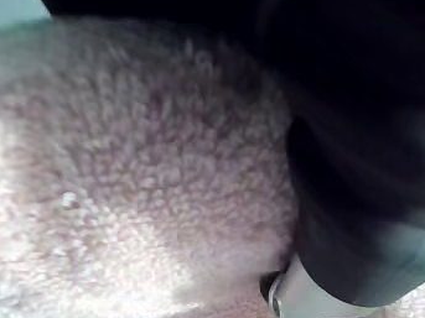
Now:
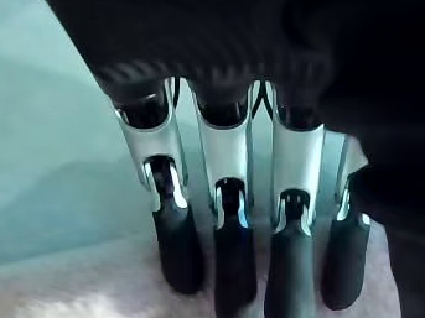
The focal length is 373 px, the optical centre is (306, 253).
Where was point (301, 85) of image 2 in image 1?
on the gripper
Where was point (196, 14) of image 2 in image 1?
on the gripper
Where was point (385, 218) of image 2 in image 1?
on the gripper
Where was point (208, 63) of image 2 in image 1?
on the gripper
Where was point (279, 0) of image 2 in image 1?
on the gripper
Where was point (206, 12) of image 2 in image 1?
on the gripper
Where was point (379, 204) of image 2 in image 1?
on the gripper
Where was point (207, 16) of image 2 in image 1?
on the gripper
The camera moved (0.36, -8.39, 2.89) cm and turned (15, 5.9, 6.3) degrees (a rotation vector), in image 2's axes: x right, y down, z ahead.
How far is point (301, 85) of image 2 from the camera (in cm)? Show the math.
In image 1: it moves with the camera, so can't triangulate
Estimated depth ~ 7.4 cm
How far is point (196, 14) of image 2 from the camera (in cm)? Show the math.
In image 1: it moves with the camera, so can't triangulate
Estimated depth ~ 6.1 cm
